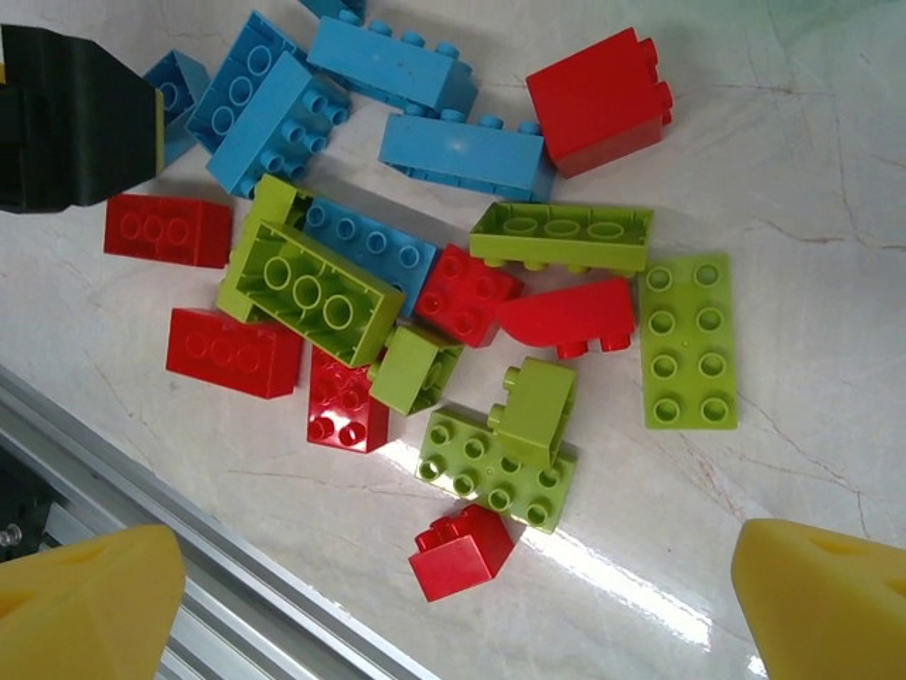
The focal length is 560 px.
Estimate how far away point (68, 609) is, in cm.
6.7
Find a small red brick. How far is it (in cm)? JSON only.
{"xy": [465, 550], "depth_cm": 21.4}
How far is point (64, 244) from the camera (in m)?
0.331
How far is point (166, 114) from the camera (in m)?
0.270
